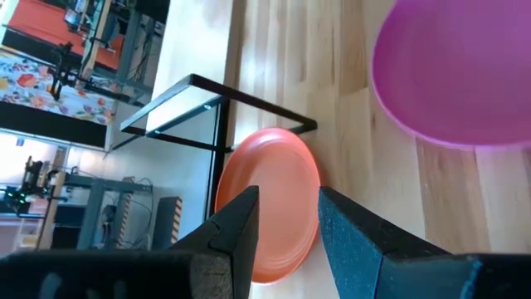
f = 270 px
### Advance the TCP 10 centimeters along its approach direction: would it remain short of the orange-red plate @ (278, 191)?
Yes.

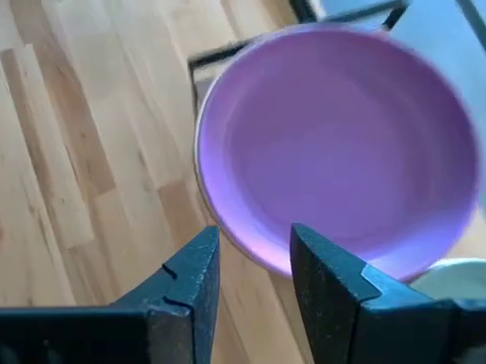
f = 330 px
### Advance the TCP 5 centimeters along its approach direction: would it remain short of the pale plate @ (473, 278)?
Yes.

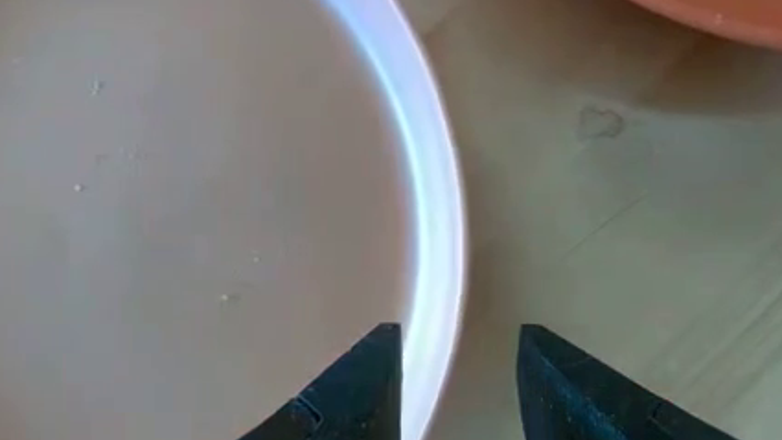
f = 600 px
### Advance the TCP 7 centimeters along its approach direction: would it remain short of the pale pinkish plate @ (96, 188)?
No.

